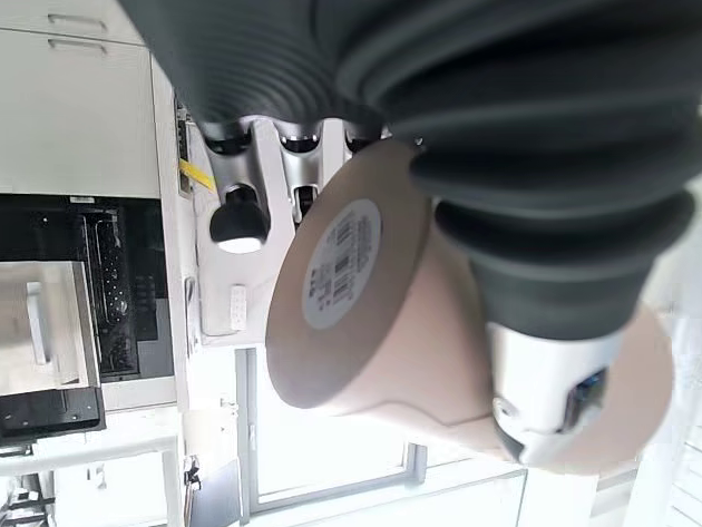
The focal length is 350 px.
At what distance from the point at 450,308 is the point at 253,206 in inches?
3.13

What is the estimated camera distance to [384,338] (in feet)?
0.250

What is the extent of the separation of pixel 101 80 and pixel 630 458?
1236mm

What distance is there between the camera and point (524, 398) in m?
0.077

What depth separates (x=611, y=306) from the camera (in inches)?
2.31

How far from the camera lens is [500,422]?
0.088m

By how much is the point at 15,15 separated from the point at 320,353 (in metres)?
1.283

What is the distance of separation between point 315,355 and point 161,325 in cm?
118.3

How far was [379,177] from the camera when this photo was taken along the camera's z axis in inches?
4.15

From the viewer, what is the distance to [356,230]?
0.342 ft

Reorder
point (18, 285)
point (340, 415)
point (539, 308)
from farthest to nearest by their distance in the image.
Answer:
point (18, 285) → point (340, 415) → point (539, 308)

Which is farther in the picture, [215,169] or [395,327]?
[215,169]

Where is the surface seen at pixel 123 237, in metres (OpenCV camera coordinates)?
(-0.668, -0.073, 1.034)

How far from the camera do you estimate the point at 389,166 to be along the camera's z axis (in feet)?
0.337

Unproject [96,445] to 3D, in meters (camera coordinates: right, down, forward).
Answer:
(-0.839, 0.599, 1.116)

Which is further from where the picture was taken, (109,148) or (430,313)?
(109,148)

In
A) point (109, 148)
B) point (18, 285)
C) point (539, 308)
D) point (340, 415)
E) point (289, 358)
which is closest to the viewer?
point (539, 308)

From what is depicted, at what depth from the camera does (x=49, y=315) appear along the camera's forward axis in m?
0.719

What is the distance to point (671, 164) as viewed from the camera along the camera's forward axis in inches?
1.78

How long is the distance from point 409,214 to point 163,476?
1525 millimetres

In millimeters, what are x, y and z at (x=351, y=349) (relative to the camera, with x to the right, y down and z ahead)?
(0, 21, 84)

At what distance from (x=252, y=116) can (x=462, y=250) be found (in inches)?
2.50
